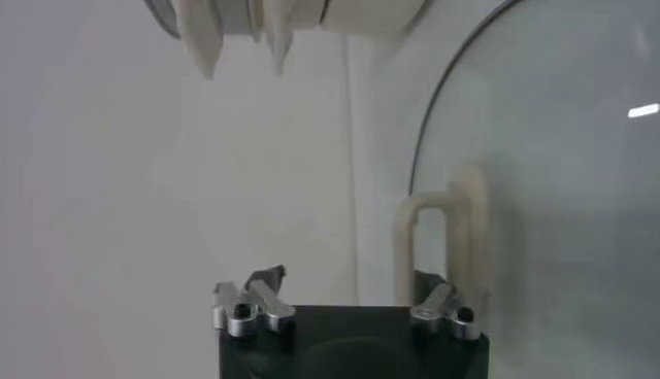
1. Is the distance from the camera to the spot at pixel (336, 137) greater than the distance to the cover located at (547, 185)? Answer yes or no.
yes
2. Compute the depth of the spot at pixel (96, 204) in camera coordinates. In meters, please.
I'd say 0.516 m.
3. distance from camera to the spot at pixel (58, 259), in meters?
That's 0.508 m.
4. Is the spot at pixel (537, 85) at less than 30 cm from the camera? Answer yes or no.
yes
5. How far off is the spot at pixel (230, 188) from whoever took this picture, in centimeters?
It's 54.6 cm away.
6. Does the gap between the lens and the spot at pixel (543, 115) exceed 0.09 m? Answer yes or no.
yes
